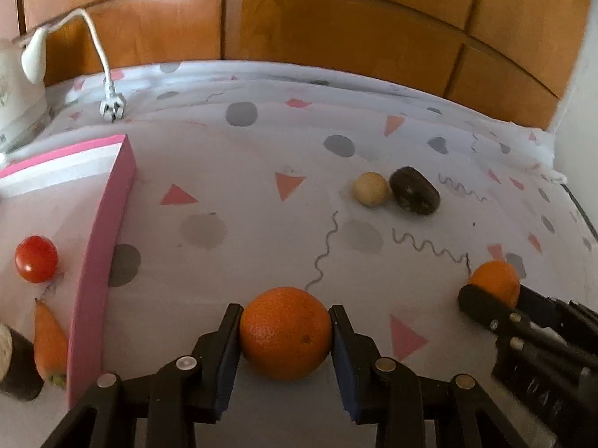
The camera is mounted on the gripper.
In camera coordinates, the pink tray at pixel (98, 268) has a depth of 10.9 cm.
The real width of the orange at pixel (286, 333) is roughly 3.5 cm.
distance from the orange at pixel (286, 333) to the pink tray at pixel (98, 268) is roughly 9.5 cm
